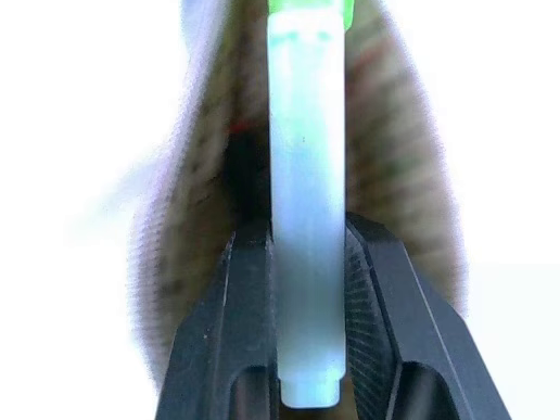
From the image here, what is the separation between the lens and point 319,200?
0.273 ft

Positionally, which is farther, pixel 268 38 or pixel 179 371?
pixel 268 38

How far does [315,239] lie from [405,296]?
0.91 inches

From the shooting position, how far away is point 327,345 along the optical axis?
8.8 centimetres

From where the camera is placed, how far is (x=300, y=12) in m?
0.079

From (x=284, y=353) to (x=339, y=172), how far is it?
3.8 centimetres

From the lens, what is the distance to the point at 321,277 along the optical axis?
8.4 centimetres

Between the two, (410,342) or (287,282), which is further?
(287,282)

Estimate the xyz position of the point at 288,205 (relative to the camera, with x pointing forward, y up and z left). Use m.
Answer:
(0.084, 0.001, -0.002)

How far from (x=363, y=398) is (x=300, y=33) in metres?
0.066

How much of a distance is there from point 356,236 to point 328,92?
2.8 centimetres

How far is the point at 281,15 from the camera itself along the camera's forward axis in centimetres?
7.9

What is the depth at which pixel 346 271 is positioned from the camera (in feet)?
0.283

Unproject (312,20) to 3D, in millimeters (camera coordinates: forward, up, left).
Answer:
(79, 36, -6)

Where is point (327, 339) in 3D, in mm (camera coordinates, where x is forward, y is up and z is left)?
(87, -26, -10)

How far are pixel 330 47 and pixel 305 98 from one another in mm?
11

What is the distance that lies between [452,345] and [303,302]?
31 mm

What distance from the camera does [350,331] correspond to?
86mm

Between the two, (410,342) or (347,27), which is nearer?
(410,342)

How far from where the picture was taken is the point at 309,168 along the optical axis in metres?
0.083

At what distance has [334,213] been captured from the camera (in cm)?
8.4
